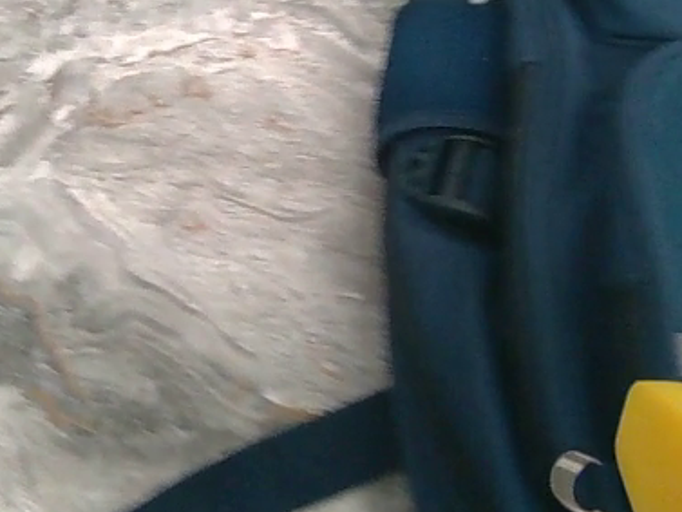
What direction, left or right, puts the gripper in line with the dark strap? Left.
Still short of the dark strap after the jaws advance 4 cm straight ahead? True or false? True.
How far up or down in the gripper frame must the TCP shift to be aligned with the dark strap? 11.7 cm down.
